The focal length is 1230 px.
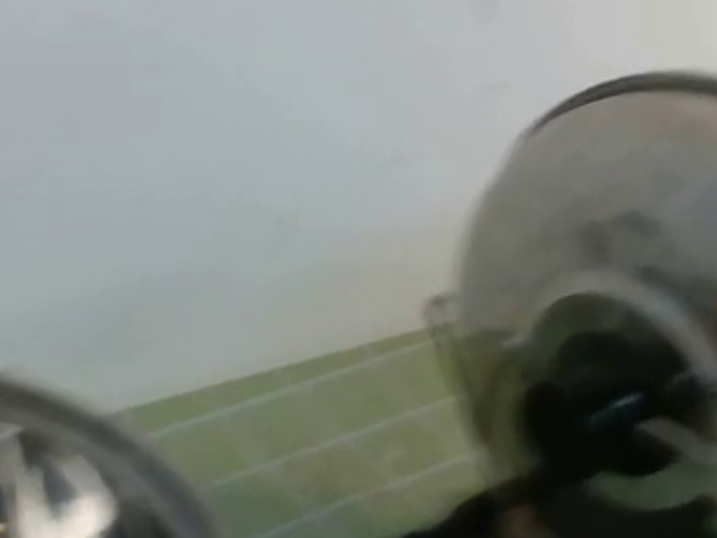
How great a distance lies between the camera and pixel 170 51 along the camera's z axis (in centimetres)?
52.8

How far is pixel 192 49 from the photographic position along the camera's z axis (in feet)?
1.750

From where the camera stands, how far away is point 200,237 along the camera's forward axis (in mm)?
586

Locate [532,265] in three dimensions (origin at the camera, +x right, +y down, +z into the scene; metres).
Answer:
(0.065, -0.001, 0.473)

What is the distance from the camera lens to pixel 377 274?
26.10 inches

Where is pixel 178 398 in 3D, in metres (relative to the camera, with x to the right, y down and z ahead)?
(-0.096, 0.069, 0.646)

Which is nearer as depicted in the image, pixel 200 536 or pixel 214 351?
pixel 200 536

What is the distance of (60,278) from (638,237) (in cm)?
26.0

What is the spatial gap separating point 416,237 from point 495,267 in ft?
0.581

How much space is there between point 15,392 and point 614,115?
231mm

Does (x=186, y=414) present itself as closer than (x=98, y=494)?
No

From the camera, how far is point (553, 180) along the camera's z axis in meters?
0.466

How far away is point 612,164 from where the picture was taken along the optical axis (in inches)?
17.52

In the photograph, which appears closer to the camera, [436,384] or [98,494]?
[98,494]

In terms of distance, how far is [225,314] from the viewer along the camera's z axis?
617mm

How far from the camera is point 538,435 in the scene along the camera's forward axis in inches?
18.70

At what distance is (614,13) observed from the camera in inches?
25.93

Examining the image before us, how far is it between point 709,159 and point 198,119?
231 millimetres

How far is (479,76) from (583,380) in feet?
0.740

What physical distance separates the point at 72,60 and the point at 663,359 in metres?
0.260

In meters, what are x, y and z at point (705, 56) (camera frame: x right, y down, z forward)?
(0.191, -0.117, 0.714)

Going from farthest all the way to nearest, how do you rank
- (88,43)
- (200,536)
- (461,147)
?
(461,147) > (88,43) > (200,536)

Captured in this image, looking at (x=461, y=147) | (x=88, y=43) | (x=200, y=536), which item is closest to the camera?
(x=200, y=536)
